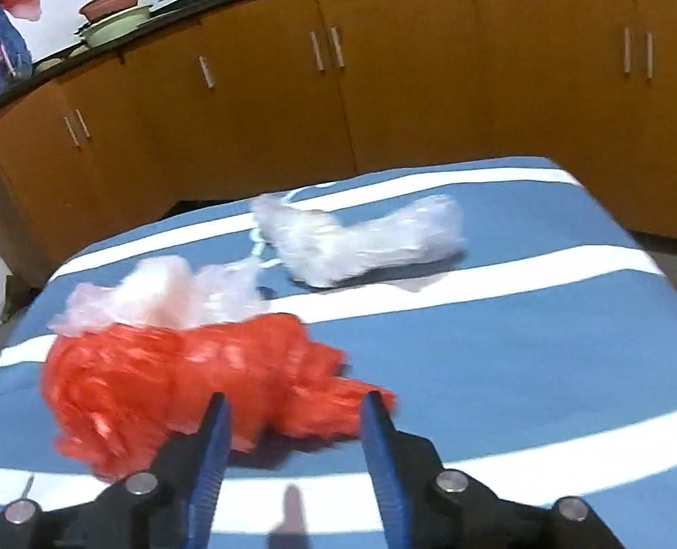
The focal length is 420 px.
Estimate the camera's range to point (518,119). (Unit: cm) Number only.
89.6

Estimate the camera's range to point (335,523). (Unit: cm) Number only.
15.7

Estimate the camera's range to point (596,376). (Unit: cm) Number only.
18.5

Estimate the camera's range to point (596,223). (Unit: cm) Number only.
28.2

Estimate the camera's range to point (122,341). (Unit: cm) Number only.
16.2

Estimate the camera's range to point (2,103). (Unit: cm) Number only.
82.0

